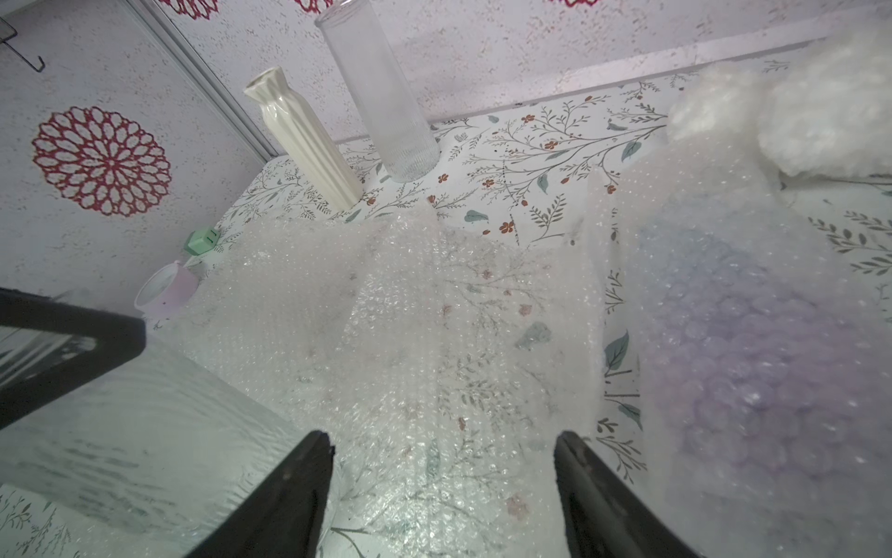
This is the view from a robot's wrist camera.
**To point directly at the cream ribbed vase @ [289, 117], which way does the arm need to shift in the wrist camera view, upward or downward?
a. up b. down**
a.

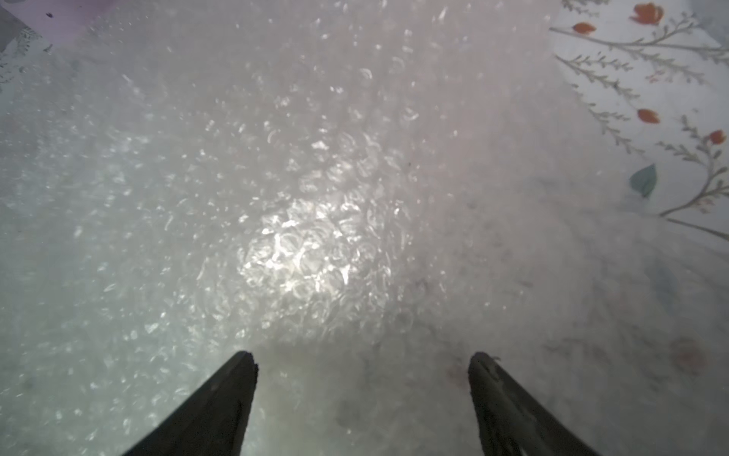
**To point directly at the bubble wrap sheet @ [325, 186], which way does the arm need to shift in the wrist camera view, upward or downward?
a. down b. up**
b.

